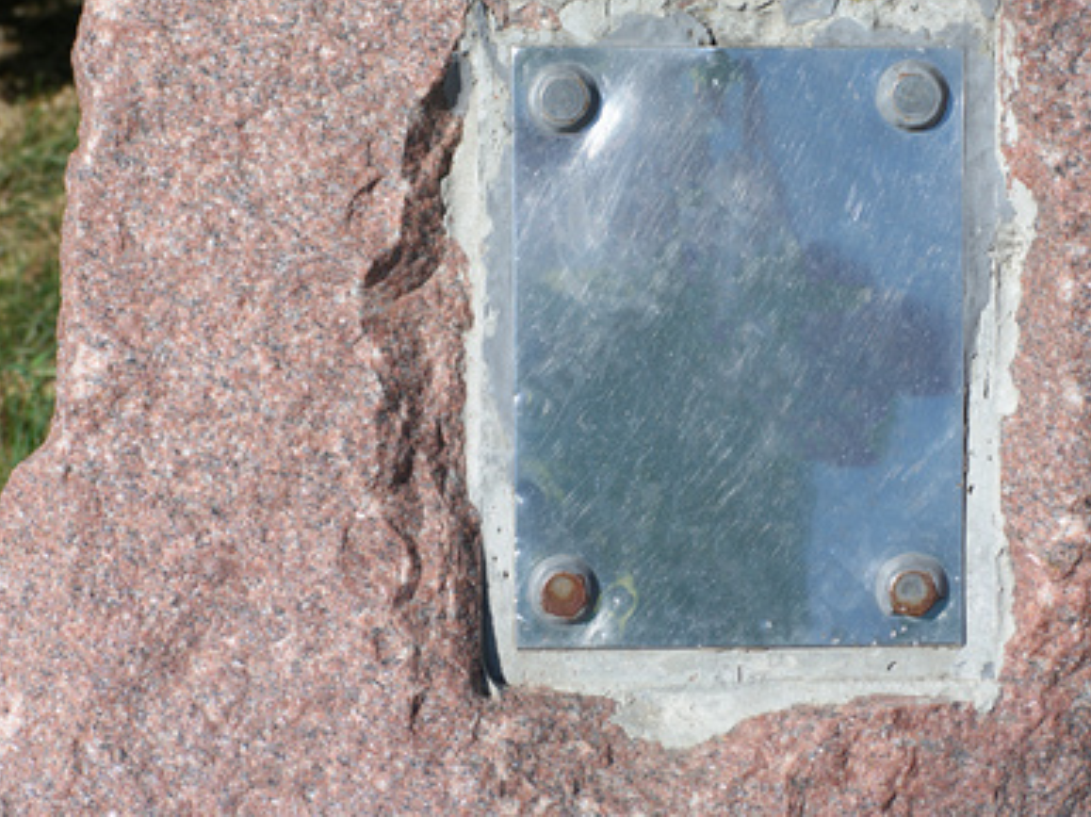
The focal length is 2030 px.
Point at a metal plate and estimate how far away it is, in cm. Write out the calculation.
Location: (739, 343)
Edge pixels: (733, 643), (744, 49)
Size in pixels = √((744 - 733)² + (643 - 49)²) = 594 px
Physical size ≈ 29.7 cm
Distance from the camera = focal length · physical size / size in pixels = 2030 · 29.7 / 594 = 101.5 cm
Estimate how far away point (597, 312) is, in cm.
101.2
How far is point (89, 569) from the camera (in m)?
1.000
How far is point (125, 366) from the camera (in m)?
1.001
